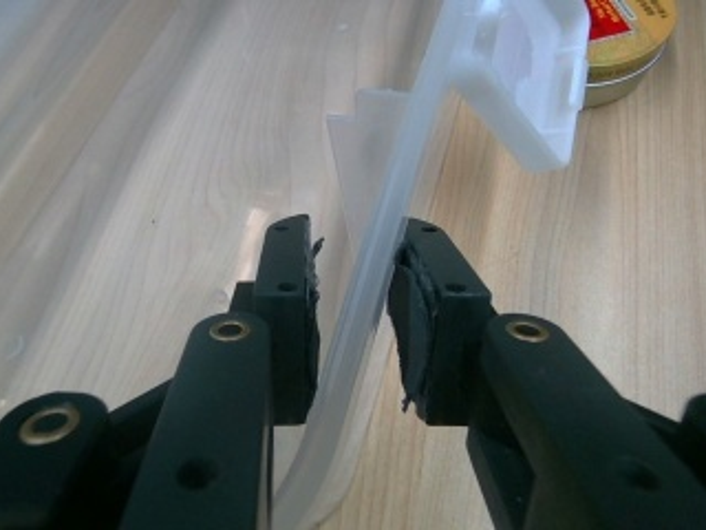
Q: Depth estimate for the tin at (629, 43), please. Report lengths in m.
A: Its depth is about 0.200 m.
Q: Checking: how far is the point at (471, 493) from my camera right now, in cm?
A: It's 15.3 cm away.
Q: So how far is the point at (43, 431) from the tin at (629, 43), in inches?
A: 9.2 in
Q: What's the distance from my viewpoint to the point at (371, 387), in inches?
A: 6.7 in from the camera.
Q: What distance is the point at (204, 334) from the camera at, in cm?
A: Its depth is about 7.4 cm.
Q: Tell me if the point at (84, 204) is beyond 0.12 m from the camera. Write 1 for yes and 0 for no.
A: 1
